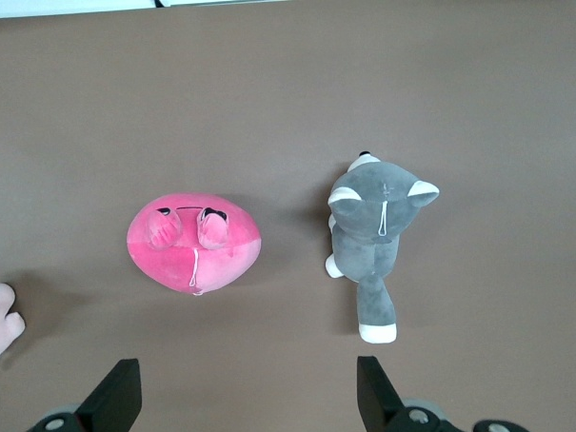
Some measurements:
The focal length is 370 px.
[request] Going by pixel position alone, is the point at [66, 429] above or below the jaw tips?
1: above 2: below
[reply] 2
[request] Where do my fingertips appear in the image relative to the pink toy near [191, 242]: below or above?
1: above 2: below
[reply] 2
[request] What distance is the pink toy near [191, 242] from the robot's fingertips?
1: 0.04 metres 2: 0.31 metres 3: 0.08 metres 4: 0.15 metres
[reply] 2
